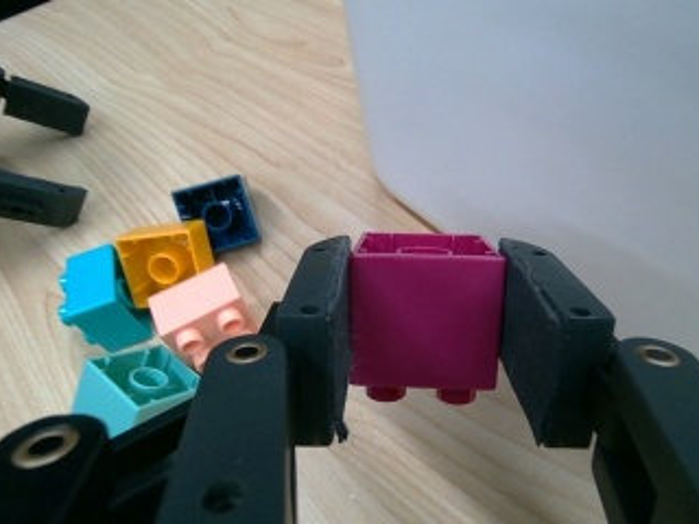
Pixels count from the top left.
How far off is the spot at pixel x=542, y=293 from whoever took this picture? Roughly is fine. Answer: 82 mm.
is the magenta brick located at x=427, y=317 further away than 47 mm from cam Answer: Yes.
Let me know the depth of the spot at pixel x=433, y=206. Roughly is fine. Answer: 202 mm.
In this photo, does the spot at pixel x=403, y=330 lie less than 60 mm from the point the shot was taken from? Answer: No.
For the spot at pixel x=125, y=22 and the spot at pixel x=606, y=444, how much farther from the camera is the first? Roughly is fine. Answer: 329 mm.
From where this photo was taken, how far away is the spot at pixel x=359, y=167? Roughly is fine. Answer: 259 mm.
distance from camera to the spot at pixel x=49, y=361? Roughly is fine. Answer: 212 mm.
